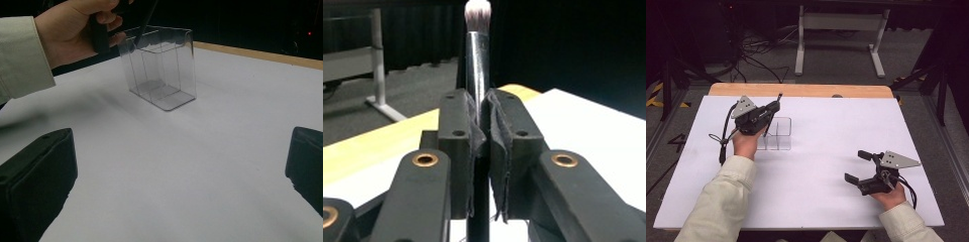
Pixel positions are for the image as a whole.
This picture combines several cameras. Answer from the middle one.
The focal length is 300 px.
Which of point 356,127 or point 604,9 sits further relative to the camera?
point 356,127

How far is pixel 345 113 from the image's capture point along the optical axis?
5.886 feet

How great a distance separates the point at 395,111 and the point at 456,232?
5.339 feet

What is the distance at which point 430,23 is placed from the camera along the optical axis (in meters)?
2.44

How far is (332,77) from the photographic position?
1587 mm

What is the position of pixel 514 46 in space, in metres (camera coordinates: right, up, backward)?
(0.131, 0.334, -1.355)

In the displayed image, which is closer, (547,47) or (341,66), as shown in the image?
(547,47)

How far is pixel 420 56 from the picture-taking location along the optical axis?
98.25 inches

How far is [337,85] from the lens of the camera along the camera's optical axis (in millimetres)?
2054

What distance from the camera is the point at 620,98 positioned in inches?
39.80

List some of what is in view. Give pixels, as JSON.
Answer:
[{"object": "makeup brush", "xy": [477, 46]}]

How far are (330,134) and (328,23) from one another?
2.307ft

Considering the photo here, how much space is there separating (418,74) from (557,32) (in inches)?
61.60

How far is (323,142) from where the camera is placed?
1.49 m

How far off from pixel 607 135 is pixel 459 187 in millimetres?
431

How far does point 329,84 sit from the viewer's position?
1.96 meters

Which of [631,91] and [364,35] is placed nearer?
[631,91]

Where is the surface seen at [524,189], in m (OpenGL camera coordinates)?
(0.011, -0.019, -0.085)
